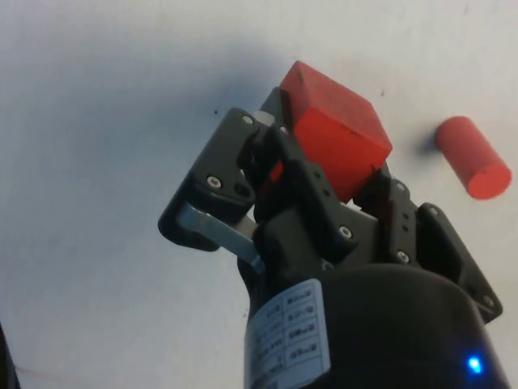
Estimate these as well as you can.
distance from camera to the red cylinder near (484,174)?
Its depth is about 314 millimetres.
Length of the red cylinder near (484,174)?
That's around 65 millimetres.
